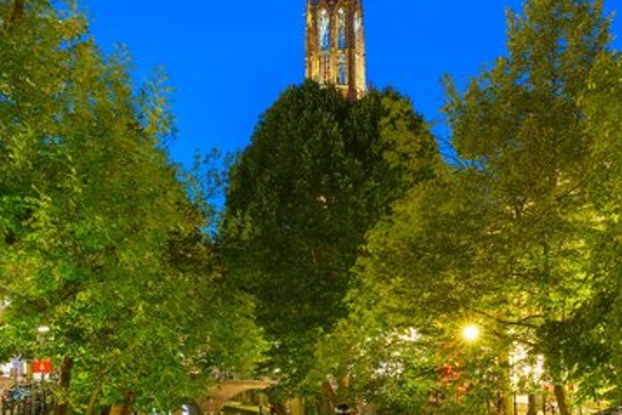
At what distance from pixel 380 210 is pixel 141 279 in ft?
69.8

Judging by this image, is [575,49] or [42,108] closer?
[42,108]

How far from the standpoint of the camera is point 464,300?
790 inches

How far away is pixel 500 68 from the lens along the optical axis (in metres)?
20.3

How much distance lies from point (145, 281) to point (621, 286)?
894 cm

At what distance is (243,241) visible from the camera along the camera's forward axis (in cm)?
3237

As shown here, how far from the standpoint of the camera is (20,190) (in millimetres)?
14436

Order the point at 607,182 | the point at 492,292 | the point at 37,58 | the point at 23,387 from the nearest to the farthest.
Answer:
the point at 607,182 < the point at 37,58 < the point at 492,292 < the point at 23,387

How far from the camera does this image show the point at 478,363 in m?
21.2

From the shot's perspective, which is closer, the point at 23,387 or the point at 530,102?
the point at 530,102

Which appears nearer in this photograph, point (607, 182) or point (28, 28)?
point (607, 182)

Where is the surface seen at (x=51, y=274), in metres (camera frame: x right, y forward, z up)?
(-3.73, 14.56, -0.97)

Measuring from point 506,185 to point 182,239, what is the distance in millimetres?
11922

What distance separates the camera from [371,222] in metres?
37.5

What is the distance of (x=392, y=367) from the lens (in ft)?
94.0

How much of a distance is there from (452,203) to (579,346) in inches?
287

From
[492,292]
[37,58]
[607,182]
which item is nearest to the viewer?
[607,182]

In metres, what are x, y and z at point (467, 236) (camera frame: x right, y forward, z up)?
(3.13, 20.11, -0.57)

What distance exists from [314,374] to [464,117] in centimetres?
1221

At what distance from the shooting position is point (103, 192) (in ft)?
51.3

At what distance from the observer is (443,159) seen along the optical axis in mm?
22151

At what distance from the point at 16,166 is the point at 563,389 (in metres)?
11.9

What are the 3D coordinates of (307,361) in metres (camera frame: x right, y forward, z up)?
(-0.12, 36.09, -5.54)
